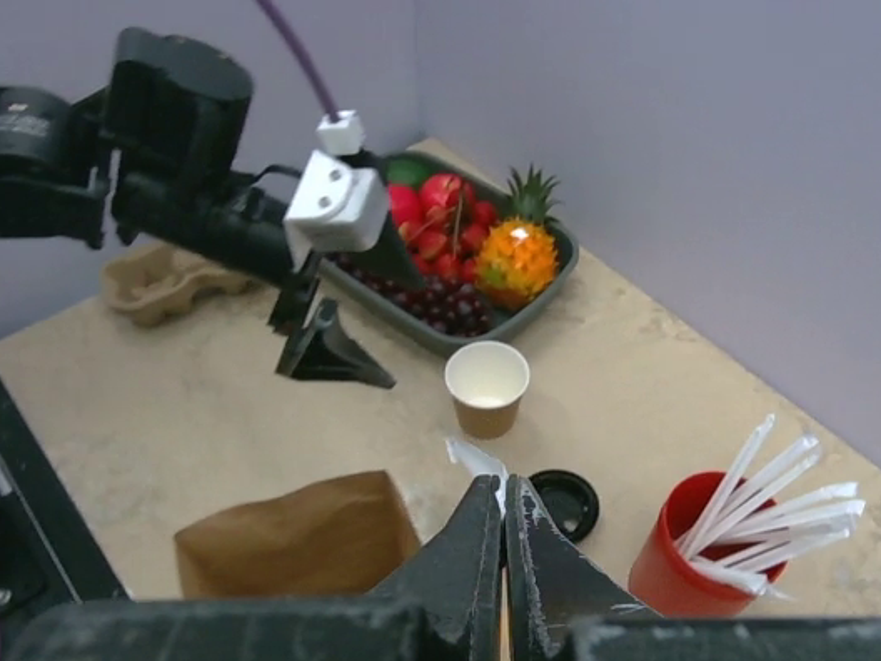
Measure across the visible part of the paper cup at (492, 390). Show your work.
Real span ≈ 10.2 cm
Opposite edges: (476, 342), (506, 431)
Span in pixels = sqrt((506 - 476)^2 + (431 - 342)^2) = 94 px
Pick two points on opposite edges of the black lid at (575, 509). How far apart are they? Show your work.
Real span ≈ 7.6 cm
Opposite edges: (554, 471), (588, 532)
Span in pixels = sqrt((588 - 554)^2 + (532 - 471)^2) = 70 px
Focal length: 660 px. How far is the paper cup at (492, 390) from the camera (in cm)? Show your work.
Depth = focal length * real span / span in pixels = 660 * 10.2 / 94 = 71.6 cm
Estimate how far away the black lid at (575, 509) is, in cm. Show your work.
Depth = focal length * real span / span in pixels = 660 * 7.6 / 70 = 71.7 cm
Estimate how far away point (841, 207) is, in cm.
62.6
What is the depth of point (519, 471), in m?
0.731
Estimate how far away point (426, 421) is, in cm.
76.3
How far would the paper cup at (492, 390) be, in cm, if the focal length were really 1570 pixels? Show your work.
Depth = focal length * real span / span in pixels = 1570 * 10.2 / 94 = 170.4 cm
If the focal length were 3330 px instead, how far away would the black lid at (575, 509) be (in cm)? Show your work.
Depth = focal length * real span / span in pixels = 3330 * 7.6 / 70 = 361.5 cm
